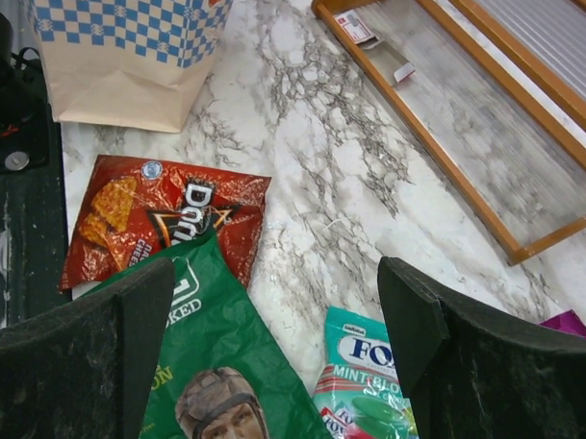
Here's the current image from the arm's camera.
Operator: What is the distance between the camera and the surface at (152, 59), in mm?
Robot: 435 millimeters
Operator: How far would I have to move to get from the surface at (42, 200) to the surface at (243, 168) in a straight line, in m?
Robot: 0.249 meters
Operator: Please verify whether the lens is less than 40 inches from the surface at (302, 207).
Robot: Yes
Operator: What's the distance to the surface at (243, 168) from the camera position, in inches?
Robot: 19.2 inches
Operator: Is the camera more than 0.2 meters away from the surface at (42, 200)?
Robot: Yes
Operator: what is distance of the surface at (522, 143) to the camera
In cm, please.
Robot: 51.3 centimeters
